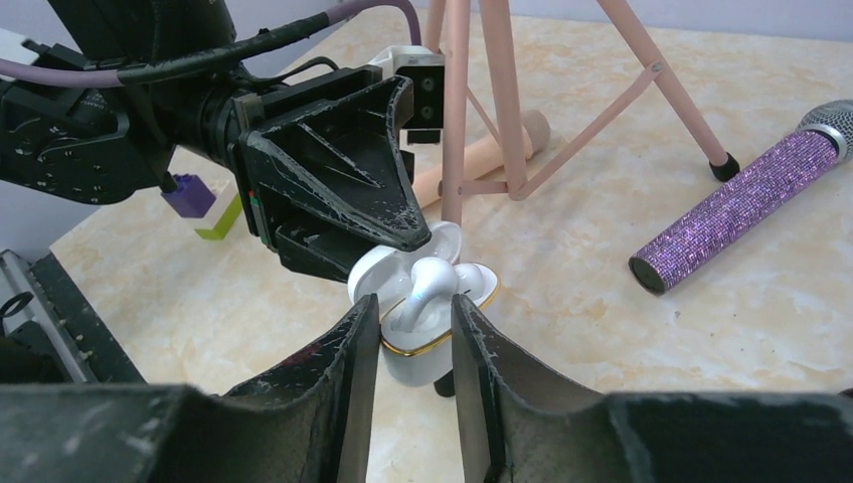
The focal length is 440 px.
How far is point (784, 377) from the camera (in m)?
0.28
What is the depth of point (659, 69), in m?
0.31
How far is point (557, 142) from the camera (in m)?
0.48
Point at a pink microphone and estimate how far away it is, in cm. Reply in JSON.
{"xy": [810, 151], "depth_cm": 33.9}
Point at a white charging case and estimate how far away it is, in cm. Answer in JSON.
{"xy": [415, 351], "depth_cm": 14.5}
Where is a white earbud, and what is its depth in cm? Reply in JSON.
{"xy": [434, 274], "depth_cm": 14.9}
